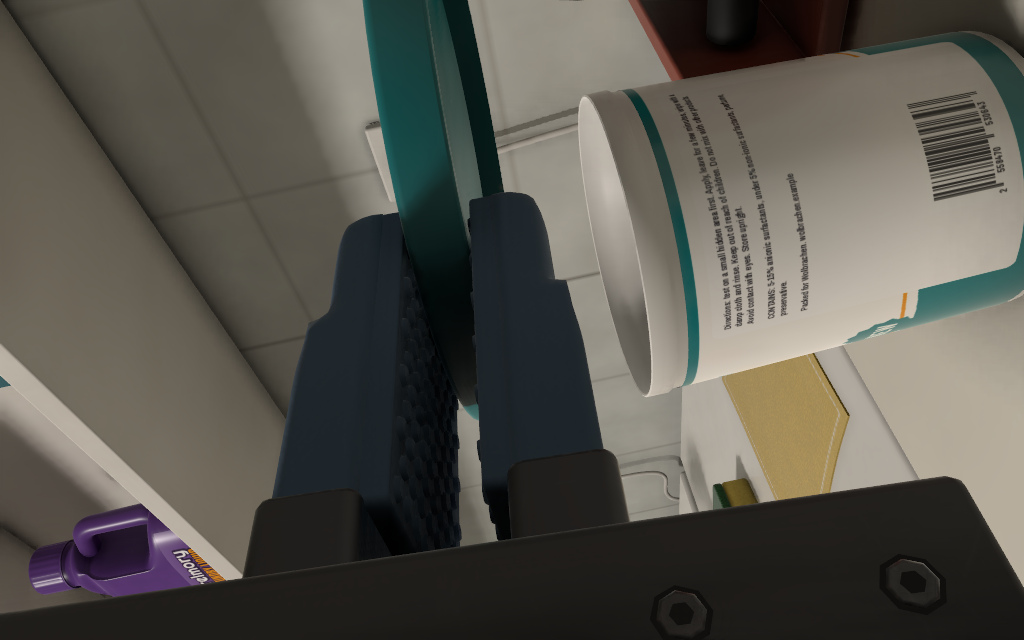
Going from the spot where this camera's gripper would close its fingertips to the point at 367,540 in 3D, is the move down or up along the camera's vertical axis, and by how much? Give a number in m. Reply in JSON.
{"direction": "down", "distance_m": 0.028}

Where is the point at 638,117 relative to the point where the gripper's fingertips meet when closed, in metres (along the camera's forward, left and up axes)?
(0.094, -0.046, 0.055)

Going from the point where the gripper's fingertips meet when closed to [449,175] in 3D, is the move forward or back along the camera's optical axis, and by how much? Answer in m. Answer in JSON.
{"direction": "back", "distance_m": 0.024}

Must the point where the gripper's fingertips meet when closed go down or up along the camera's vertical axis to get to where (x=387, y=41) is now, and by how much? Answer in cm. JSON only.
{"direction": "up", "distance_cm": 3.4}

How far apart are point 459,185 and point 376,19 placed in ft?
0.192

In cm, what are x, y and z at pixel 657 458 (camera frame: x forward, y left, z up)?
(118.1, -22.4, -21.3)

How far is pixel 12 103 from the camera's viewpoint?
54.1 centimetres

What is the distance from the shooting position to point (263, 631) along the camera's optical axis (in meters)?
0.065

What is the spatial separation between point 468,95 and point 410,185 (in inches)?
4.21

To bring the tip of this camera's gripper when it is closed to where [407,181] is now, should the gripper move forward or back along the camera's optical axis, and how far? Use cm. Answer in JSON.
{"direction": "back", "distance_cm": 2.4}

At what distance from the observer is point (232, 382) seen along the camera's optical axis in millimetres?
823

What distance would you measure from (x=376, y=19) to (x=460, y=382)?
0.188 feet

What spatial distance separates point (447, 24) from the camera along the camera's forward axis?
191 millimetres

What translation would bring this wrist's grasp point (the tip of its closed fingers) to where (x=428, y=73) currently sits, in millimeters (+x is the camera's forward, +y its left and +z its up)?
(-26, 3, 29)

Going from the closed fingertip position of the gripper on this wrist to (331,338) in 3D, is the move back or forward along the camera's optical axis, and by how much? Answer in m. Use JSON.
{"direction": "back", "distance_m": 0.032}

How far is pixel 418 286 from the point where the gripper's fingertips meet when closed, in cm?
1.8

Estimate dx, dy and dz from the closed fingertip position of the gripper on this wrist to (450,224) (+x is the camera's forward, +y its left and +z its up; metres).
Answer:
(-0.022, 0.000, 0.009)

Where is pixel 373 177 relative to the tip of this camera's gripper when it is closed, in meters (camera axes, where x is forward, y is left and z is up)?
(0.587, 0.121, 0.128)

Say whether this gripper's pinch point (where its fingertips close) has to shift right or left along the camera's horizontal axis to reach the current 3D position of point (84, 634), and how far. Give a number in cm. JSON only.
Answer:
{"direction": "left", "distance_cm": 2.9}

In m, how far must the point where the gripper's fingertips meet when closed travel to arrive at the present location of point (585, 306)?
0.771
